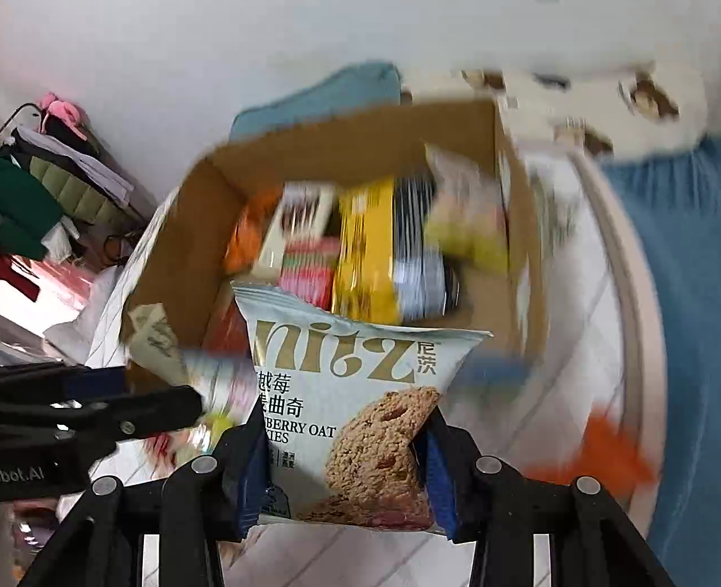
Question: The spot at (x=349, y=239) — depth, in millimetres?
Answer: 308

Question: Order the spot at (x=100, y=333) and the spot at (x=379, y=252) by distance to the camera: which is closest?
Answer: spot at (x=379, y=252)

Question: Estimate the distance from the camera to the spot at (x=81, y=238). Give it in millimetres.
Answer: 1389

Question: Tell me the distance between the spot at (x=100, y=333) and the spot at (x=81, y=238). Give it in millimetres.
Answer: 1459

Question: For this image, determine the depth of the spot at (x=523, y=549). Give it in millimetres.
Answer: 48

Question: When you look at this photo, can you tell me which of the two, the spot at (x=505, y=500) or the spot at (x=110, y=117), is positioned farther away from the camera that took it?
Answer: spot at (x=110, y=117)

Question: Give the 3D distance separating the spot at (x=505, y=500) and the spot at (x=110, y=117). Give it in millimetres.
Answer: 1969

